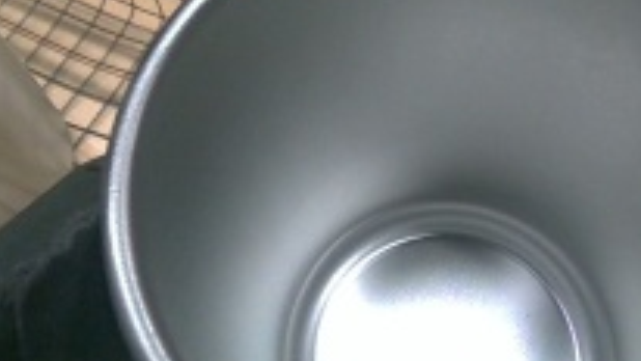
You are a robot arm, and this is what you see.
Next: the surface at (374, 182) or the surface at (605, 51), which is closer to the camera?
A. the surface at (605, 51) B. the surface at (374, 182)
A
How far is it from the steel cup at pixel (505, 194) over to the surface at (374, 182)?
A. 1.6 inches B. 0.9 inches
B
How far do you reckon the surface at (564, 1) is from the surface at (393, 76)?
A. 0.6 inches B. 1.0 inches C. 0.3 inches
B
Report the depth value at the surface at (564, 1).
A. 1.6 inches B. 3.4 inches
B
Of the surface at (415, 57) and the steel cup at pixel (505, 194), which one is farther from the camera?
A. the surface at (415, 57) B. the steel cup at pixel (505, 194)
B
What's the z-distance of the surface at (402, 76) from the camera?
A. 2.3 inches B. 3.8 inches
B
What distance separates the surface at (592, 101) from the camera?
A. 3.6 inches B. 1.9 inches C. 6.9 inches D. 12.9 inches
A
